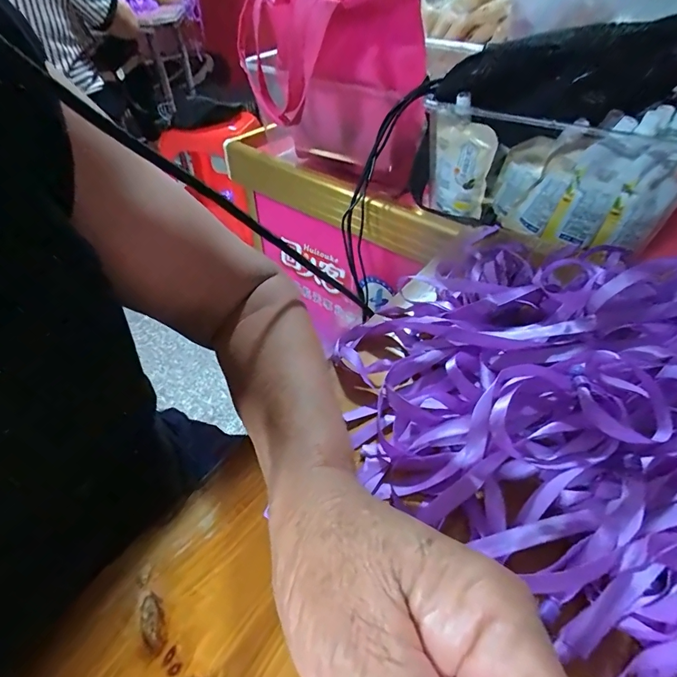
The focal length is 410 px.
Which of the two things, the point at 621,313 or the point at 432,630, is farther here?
the point at 621,313

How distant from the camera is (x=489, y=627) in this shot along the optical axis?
3.80 inches

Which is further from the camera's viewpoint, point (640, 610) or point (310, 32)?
point (310, 32)

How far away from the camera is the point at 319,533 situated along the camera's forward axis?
0.405ft

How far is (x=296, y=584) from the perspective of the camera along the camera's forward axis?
0.380ft

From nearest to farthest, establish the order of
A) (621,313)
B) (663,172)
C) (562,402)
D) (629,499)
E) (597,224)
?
(629,499)
(562,402)
(621,313)
(663,172)
(597,224)

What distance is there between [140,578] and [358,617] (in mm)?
162

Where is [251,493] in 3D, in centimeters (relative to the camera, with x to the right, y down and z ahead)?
(-5.0, 8.9, 23.5)

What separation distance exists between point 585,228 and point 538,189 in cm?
7.0

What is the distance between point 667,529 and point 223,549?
0.223 metres

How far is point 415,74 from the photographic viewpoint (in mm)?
480

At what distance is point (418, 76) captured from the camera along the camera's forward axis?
1.563 ft

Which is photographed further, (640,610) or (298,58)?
(298,58)

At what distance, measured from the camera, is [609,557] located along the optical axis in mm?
192

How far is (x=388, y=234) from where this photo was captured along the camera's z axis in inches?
22.34

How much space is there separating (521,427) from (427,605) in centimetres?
15.0

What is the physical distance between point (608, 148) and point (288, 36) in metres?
0.387

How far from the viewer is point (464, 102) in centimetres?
43.4

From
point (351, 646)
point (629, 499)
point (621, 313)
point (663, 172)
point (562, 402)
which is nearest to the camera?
point (351, 646)

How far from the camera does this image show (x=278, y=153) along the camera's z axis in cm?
69.3

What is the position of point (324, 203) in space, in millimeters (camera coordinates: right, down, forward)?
(-22, -201, 607)

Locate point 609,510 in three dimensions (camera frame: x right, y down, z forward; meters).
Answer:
(0.137, 0.087, 0.206)
